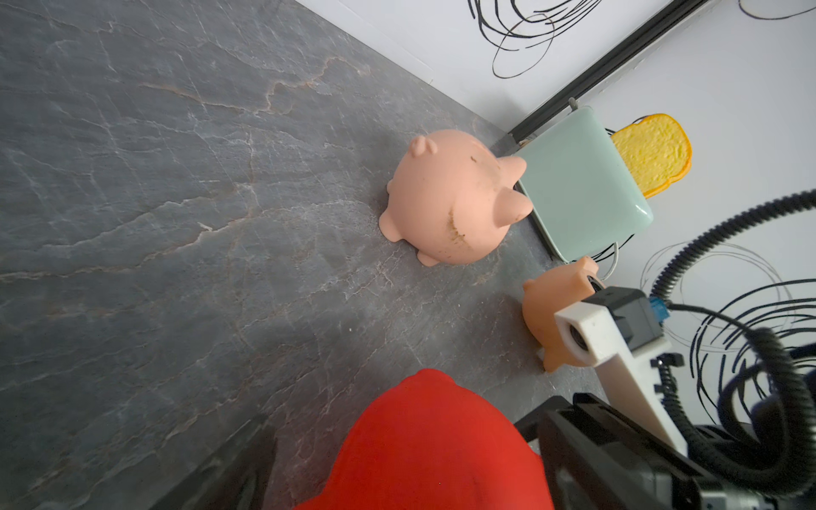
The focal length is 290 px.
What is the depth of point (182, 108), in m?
0.183
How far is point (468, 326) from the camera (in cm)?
29.8
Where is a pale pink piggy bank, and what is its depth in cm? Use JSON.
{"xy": [454, 208], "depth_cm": 21.9}
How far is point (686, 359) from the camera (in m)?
0.569
